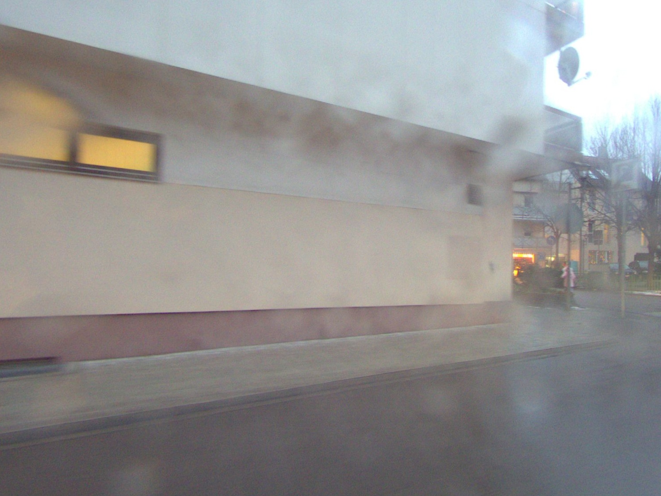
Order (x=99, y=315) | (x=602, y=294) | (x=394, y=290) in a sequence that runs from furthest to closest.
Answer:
1. (x=602, y=294)
2. (x=394, y=290)
3. (x=99, y=315)

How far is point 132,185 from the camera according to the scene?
21.2 ft

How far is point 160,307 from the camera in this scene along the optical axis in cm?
654

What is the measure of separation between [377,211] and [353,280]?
136 centimetres

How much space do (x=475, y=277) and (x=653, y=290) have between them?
44.5 ft

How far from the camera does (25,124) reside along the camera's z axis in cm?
603

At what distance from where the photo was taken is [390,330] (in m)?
8.34

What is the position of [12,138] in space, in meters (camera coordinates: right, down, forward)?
(-4.02, -1.33, 5.94)

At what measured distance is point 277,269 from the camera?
738 cm

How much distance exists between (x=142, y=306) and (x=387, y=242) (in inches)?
170

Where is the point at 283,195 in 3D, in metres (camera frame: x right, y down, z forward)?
(-0.78, -0.84, 7.44)

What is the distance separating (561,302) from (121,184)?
12254mm

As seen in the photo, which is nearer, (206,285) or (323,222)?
(206,285)

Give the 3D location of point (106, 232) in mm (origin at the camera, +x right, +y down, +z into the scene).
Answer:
(-3062, -198, 6282)

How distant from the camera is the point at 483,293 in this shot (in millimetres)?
9544

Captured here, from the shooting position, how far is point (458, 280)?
9.19 meters

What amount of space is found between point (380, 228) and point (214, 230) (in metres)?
3.07

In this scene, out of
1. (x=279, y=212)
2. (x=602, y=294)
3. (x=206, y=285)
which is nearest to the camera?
(x=206, y=285)

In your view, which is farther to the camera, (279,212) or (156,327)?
(279,212)

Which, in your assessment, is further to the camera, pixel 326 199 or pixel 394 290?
pixel 394 290

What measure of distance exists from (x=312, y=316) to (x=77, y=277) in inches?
139

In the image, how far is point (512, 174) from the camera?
464 inches

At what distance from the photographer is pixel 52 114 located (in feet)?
19.9
